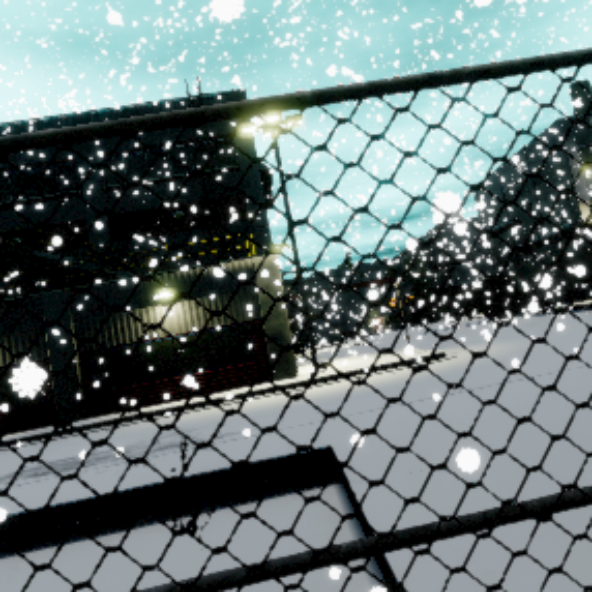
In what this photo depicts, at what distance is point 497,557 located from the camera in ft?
12.2

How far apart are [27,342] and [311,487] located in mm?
20172

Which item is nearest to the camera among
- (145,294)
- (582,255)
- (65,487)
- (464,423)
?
(464,423)

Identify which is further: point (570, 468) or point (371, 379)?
point (371, 379)

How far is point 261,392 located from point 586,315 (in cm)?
2021

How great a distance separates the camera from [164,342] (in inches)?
1035

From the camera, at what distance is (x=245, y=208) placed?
3462 centimetres

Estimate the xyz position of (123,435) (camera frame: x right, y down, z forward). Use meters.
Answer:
(-4.62, 3.71, 18.93)

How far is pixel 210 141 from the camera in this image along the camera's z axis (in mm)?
34811

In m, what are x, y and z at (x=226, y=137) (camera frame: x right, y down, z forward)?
(-3.57, -8.50, 34.84)

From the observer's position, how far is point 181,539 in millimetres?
7528

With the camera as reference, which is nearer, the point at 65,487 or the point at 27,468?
the point at 65,487

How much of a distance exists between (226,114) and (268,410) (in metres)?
16.4

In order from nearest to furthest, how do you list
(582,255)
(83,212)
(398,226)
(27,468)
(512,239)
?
(398,226), (27,468), (83,212), (582,255), (512,239)

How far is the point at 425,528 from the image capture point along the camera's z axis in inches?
58.7

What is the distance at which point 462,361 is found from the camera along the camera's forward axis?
20974mm

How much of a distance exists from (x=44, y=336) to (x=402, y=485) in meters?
22.8

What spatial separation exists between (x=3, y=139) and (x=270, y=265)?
81.0 ft

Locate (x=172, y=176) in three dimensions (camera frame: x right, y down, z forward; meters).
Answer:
(-6.29, -6.33, 34.67)

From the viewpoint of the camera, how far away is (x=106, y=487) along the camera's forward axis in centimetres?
901

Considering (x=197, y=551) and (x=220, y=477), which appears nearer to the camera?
(x=197, y=551)

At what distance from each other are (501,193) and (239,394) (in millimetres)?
52543

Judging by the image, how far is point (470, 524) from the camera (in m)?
1.49
